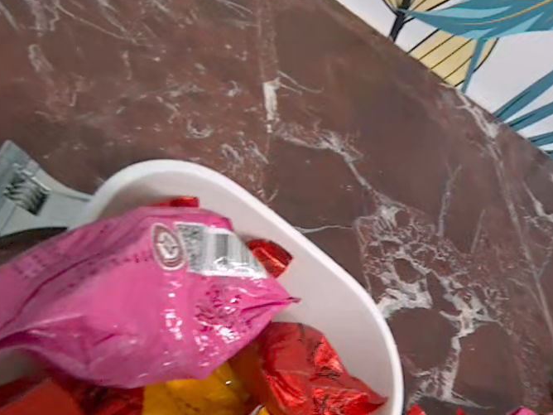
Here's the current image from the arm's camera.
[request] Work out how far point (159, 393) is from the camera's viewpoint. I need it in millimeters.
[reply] Somewhere near 225 mm.
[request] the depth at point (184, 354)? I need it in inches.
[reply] Its depth is about 7.2 in.
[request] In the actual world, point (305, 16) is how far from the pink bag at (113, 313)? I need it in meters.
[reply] approx 0.396 m
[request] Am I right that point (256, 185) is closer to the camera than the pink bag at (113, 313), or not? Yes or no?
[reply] No.
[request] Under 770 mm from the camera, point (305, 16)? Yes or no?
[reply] Yes.
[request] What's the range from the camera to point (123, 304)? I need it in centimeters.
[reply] Depth: 16.0 cm.
